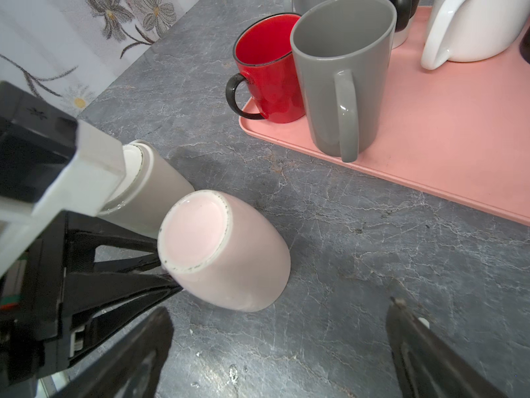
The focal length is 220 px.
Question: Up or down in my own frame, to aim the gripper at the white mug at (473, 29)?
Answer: up

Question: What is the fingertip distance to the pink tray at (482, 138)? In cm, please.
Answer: 25.9 cm

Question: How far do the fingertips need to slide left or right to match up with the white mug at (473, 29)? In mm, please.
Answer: 209 mm to the right

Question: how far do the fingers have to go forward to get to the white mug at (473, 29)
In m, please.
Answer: 0.218 m

